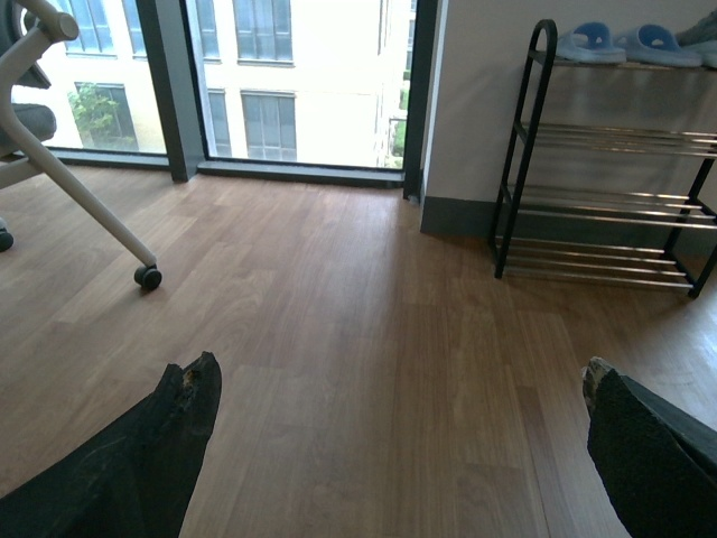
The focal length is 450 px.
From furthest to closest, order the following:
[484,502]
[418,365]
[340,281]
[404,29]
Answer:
1. [404,29]
2. [340,281]
3. [418,365]
4. [484,502]

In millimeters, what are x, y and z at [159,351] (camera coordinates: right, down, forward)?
(-388, 149, 870)

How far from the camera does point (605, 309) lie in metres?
1.00

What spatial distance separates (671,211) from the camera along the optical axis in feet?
3.80

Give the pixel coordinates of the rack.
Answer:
(615,137)

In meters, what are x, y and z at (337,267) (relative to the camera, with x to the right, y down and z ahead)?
(-0.051, -0.019, 1.141)

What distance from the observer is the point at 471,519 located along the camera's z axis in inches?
24.18

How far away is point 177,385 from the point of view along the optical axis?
0.08m

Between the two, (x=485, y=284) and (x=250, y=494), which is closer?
(x=250, y=494)

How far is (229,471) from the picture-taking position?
26.48 inches

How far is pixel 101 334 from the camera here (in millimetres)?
905

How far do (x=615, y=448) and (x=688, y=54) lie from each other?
3.554ft

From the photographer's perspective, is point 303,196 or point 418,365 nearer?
point 418,365

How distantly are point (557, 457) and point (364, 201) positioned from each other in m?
1.00

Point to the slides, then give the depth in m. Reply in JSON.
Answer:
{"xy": [590, 44], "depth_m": 0.897}

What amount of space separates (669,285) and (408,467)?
83.3cm

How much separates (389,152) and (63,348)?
124.5cm

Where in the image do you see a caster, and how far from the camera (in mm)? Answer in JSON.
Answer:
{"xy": [146, 276], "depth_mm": 1014}

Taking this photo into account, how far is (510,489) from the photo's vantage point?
0.65 meters

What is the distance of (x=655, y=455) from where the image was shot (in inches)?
3.00
